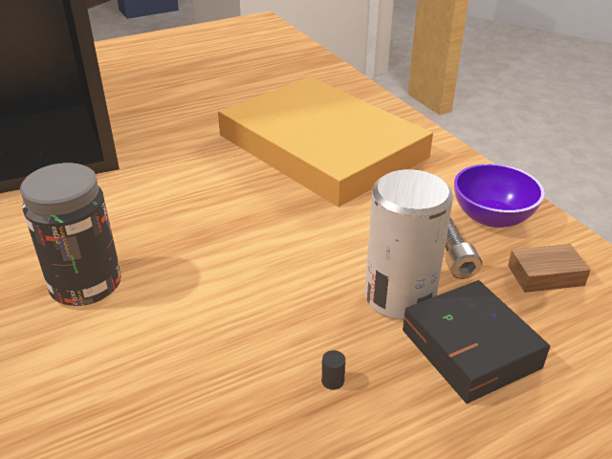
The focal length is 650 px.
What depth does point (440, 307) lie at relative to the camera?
55.7 centimetres

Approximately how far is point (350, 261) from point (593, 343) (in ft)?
0.759

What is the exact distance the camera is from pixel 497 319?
1.788 feet

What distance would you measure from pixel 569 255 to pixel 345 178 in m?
0.239

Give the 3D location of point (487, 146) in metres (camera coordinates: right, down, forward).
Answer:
(0.698, -0.319, 2.514)

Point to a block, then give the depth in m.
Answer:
[548, 268], 0.611 m

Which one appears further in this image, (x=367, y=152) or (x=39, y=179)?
(x=367, y=152)

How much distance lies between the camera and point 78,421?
49.8 cm

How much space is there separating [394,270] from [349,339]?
2.91 inches

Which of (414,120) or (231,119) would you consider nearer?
(231,119)

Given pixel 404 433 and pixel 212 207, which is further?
pixel 212 207

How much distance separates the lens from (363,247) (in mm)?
668

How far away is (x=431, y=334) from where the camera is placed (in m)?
0.532

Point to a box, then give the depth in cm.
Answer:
[474,339], 52.7 cm

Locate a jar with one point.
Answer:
(71, 233)

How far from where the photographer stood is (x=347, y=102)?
33.51 inches

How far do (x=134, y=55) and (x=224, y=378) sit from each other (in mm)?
702

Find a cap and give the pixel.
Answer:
[333,369]

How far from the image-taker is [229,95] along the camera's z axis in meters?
0.949

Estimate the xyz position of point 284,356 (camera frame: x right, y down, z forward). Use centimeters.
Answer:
(-1.8, 10.7, 55.1)

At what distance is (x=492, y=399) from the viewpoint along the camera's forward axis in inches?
20.30
